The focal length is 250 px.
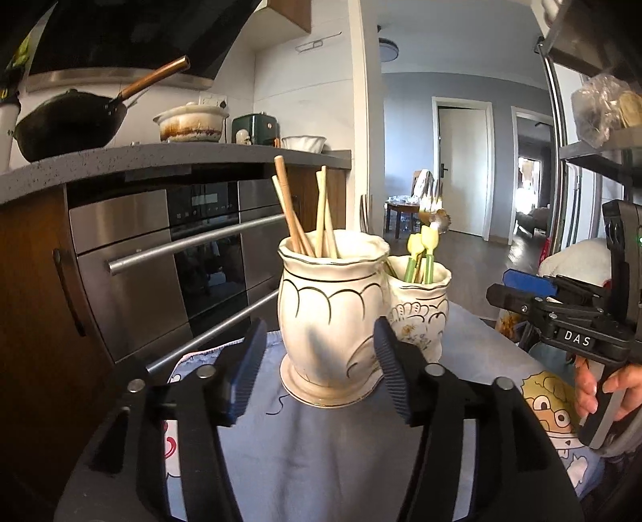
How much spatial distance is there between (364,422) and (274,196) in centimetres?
61.7

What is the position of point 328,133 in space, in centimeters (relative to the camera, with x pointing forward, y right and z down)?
(105.3, 4.5, -61.2)

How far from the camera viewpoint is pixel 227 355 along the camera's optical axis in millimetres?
85

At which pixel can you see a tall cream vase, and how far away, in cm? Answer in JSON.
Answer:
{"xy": [329, 317], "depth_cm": 16.8}

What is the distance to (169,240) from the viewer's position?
425mm

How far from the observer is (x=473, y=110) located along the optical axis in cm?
265.8

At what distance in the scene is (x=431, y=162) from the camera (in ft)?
10.366

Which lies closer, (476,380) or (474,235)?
(476,380)

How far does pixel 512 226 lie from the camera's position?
2797mm

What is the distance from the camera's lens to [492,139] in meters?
2.566

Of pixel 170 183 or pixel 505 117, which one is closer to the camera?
pixel 170 183

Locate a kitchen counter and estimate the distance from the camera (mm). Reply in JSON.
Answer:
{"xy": [159, 158], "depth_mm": 341}

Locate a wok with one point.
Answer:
(68, 124)

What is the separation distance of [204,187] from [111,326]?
0.345m

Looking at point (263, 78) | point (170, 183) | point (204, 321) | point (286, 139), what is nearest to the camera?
point (170, 183)

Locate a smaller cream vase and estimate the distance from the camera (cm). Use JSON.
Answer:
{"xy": [421, 305], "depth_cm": 20.5}

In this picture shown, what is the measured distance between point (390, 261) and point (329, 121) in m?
1.014

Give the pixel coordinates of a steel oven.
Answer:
(168, 256)

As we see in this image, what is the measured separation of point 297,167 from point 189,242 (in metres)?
0.461

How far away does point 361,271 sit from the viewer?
16.5 cm

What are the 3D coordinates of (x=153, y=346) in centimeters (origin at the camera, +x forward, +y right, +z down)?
(41.0, -34.3, 17.4)

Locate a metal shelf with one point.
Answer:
(593, 161)

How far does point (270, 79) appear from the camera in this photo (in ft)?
3.596
